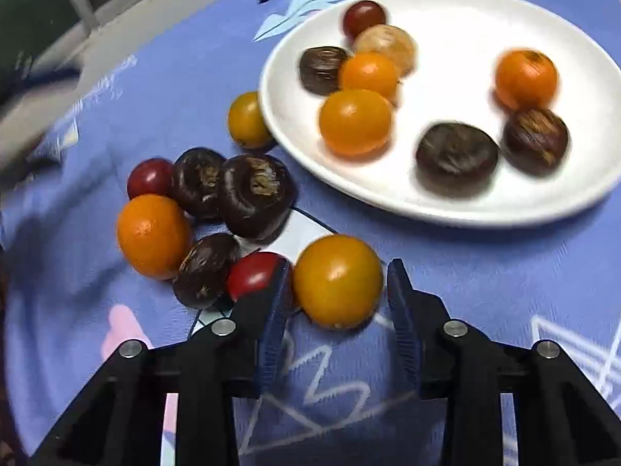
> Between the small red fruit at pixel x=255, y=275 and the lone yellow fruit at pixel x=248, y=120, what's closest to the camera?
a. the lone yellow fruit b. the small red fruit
b
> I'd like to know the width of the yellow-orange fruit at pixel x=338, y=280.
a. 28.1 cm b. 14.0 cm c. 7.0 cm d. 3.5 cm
d
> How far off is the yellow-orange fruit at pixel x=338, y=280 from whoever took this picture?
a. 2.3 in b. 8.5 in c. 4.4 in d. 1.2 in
c
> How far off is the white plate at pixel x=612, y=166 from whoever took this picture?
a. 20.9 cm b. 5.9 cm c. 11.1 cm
c
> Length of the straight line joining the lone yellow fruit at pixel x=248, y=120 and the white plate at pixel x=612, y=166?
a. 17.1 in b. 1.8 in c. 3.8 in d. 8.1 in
d
